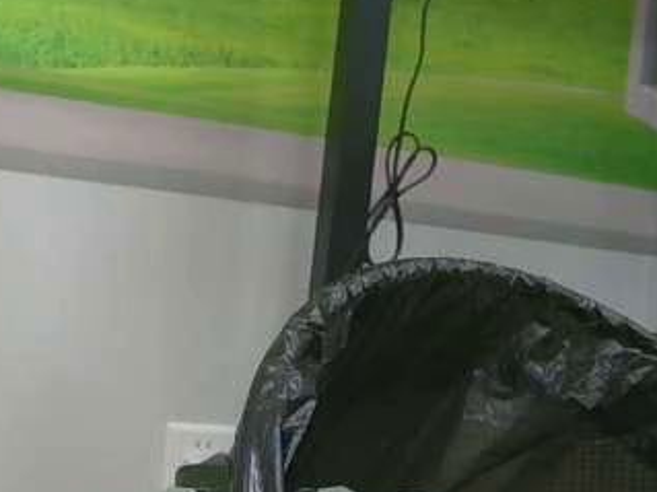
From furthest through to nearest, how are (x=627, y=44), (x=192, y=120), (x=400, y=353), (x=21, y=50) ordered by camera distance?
(x=627, y=44) → (x=192, y=120) → (x=21, y=50) → (x=400, y=353)

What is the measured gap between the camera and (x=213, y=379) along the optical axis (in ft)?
2.95

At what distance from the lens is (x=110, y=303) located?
0.86 m

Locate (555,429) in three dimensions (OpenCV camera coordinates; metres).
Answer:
(0.078, 0.065, 0.295)

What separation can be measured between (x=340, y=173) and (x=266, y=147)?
14.6cm

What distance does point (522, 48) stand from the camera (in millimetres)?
1063

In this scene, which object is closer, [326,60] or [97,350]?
[97,350]

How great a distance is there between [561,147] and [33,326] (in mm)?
685

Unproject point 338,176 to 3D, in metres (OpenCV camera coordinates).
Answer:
(0.008, -0.069, 0.818)

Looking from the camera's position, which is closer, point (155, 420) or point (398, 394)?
point (398, 394)

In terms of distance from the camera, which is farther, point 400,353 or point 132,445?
point 132,445

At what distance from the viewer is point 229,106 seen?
91.7 centimetres

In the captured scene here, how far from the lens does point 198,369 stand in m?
0.89

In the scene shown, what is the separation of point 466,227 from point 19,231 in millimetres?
532

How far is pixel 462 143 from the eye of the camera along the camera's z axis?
1028 millimetres

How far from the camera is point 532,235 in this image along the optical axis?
3.485ft

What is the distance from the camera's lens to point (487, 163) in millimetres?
1041

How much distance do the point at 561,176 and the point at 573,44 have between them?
0.17 m

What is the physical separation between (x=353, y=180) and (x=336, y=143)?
41 mm

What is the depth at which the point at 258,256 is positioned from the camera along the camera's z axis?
0.92 m

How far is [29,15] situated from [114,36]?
9.2cm

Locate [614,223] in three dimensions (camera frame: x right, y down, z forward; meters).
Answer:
(0.362, -0.027, 1.109)

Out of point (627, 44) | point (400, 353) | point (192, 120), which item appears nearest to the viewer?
point (400, 353)
